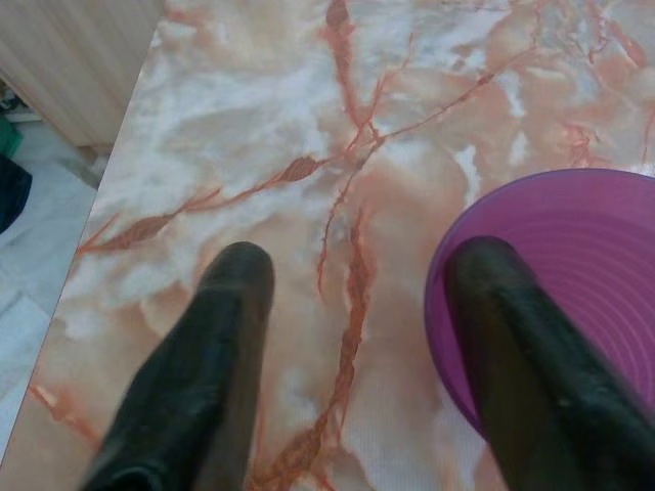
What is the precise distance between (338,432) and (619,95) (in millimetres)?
231

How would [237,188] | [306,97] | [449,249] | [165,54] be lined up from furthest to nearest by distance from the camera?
1. [165,54]
2. [306,97]
3. [237,188]
4. [449,249]

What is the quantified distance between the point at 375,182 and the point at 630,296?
0.422 ft

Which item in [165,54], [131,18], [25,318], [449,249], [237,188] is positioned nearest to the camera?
[449,249]

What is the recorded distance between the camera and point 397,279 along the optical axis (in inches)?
7.48

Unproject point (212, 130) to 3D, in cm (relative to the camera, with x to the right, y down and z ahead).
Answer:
(-7.1, -7.1, 25.3)

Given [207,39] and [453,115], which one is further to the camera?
[207,39]

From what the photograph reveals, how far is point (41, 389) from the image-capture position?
0.615 feet

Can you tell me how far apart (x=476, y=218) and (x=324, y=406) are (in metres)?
0.099

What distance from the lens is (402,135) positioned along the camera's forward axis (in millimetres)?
232

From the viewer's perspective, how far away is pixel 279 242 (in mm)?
207

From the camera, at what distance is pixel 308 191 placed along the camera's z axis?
0.221 meters

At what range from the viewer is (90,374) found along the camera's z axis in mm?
187

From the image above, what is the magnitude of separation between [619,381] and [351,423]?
0.118 metres

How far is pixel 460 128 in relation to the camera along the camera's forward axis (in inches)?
9.05

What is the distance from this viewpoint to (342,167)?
226mm

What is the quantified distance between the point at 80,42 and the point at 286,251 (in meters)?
0.966

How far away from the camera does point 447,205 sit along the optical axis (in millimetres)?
206

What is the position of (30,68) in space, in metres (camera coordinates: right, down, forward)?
(-0.690, -0.414, 0.960)

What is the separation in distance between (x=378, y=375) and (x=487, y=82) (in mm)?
183

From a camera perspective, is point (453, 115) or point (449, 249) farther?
point (453, 115)

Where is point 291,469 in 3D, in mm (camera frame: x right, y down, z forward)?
(-14, 84, 157)

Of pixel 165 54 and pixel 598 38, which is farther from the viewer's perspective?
pixel 165 54
